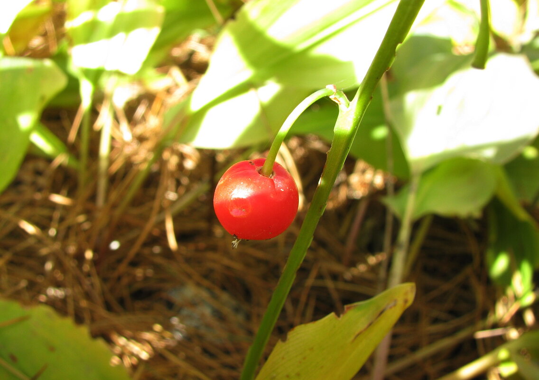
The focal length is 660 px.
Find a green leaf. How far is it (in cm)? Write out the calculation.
Position in the image: (450, 190)
Opposite edges: (390, 205), (496, 177)
Size in pixels = sqrt((496 - 390)^2 + (205 - 177)^2) = 110 px
True size ≈ 2.0 cm
Depth = focal length * true size / size in pixels = 660 * 2.0 / 110 = 12.0 cm
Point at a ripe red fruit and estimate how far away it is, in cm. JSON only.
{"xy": [255, 200], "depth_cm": 6.7}
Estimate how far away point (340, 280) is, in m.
0.135
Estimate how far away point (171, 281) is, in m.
0.133
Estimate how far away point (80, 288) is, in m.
0.126
